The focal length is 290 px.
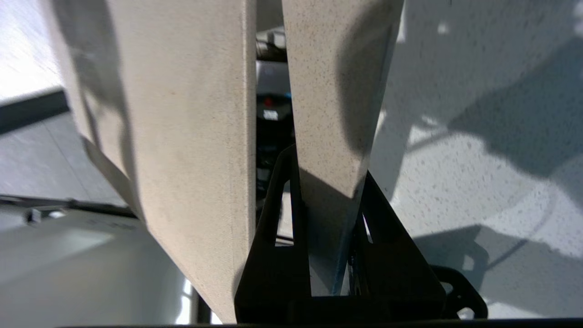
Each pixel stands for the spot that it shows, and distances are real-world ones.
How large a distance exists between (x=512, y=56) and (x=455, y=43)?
47 millimetres

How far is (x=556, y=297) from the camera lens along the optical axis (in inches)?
12.68

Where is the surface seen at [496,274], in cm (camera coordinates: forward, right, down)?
(32.9, 23.1, 12.6)

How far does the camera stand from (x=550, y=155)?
0.873ft

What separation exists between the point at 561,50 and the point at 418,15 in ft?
0.383

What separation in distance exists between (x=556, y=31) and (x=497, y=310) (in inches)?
12.17

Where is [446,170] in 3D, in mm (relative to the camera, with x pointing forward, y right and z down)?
(295, 154, 7)

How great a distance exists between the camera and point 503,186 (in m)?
0.289

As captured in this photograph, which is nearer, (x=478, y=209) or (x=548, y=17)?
(x=548, y=17)

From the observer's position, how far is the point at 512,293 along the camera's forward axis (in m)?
0.332

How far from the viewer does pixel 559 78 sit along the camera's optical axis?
24.0 centimetres

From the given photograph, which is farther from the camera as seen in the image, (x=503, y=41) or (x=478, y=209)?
(x=478, y=209)

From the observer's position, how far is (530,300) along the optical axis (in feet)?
1.084

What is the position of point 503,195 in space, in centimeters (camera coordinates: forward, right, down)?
(29.2, 21.2, 3.2)

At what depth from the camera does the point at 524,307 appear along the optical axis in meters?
0.336

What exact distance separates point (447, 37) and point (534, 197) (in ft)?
0.603

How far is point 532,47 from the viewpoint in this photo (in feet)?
0.767

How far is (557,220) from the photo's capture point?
29.0cm

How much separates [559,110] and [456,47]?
0.352ft

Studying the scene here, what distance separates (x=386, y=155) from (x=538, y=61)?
0.144 meters
